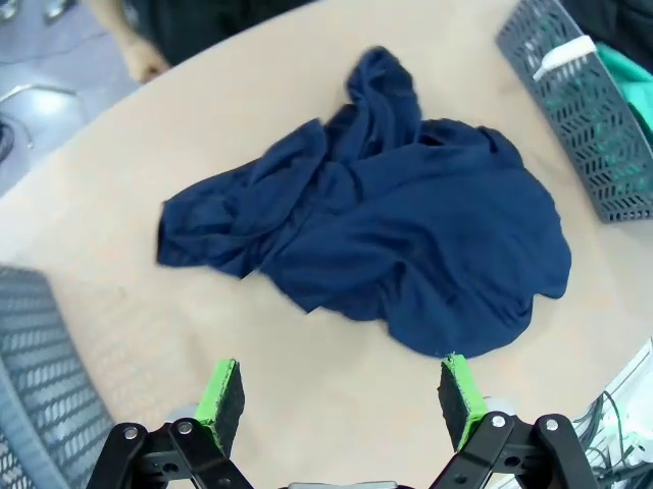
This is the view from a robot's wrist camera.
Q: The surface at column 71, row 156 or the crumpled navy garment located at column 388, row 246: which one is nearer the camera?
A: The crumpled navy garment located at column 388, row 246.
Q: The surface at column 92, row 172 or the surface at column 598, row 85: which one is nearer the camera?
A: The surface at column 598, row 85.
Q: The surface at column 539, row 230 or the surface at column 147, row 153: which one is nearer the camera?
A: The surface at column 539, row 230.
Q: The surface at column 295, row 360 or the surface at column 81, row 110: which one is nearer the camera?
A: The surface at column 295, row 360.
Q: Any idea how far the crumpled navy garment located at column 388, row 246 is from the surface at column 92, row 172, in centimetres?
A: ~31.4 cm.
